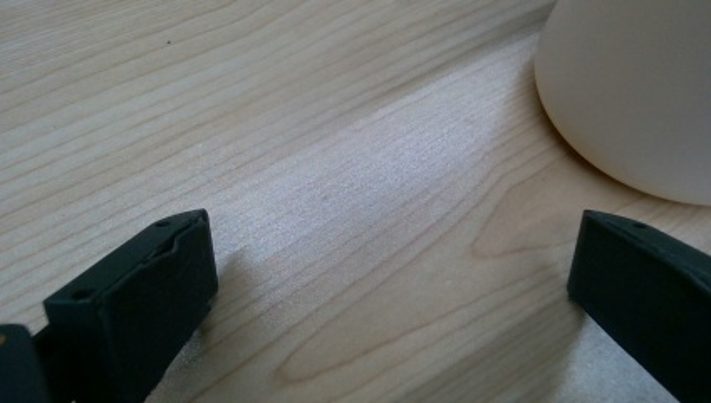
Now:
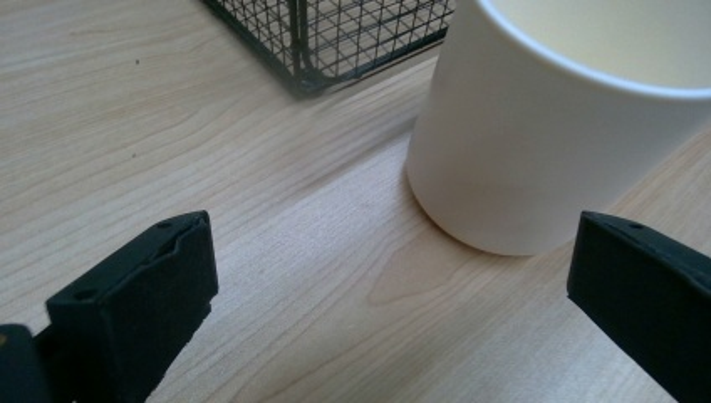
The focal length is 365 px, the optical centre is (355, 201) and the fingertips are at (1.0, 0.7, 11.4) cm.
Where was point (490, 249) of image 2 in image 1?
[655, 191]
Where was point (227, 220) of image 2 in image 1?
[281, 129]
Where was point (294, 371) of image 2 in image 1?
[366, 337]
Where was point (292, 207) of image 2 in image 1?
[369, 117]
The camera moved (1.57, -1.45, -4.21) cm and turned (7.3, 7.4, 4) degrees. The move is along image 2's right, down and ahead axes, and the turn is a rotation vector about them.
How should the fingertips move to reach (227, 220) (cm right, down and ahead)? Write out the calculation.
Same point in image 1: (281, 129)
Lens distortion: small
With the camera's turn undone = (281, 129) rotated by (-7.3, -7.4, -4) degrees = (229, 182)
Parallax in y = 182 - 220 = -38 px
Pixels from centre = 182 - 201 = -19 px
Depth = (focal length · move down - pixels from centre · move ahead) / parallax = (365 · (-1.45) - (-19) · (-4.21)) / (-38) = (-529.25 - 79.99) / (-38) = -609.24 / (-38) = 16.0 cm
Right of the camera = (x - centre x) · depth / focal length = (227 - 355) · 16.0 / 365 = -5.6 cm
Down from the camera = (y - centre y) · depth / focal length = (220 - 201) · 16.0 / 365 = 0.8 cm
Offset = (right, down, depth) - fingertips = (-5.6, 0.8, 16.0) - (1.0, 0.7, 11.4) = (-6.6, 0.1, 4.6) cm
Would closing now pinch that exact spot? no
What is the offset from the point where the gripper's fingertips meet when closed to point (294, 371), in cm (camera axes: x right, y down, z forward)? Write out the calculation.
Same point in image 1: (366, 337)
Lens distortion: small
With the camera's turn undone = (366, 337) rotated by (-7.3, -7.4, -4) degrees = (330, 394)
Parallax in x = 330 - 294 = 36 px
Pixels from centre = 330 - 355 = -25 px
Depth = (focal length · move right - pixels from centre · move ahead) / parallax = (365 · 1.57 - (-25) · (-4.21)) / 36 = (573.05 - 105.25) / 36 = 467.8 / 36 = 13.0 cm
Right of the camera = (x - centre x) · depth / focal length = (294 - 355) · 13.0 / 365 = -2.2 cm
Down from the camera = (y - centre y) · depth / focal length = (371 - 201) · 13.0 / 365 = 6.1 cm
Offset = (right, down, depth) - fingertips = (-2.2, 6.1, 13.0) - (1.0, 0.7, 11.4) = (-3.2, 5.4, 1.6) cm
Would closing now pinch that exact spot? no
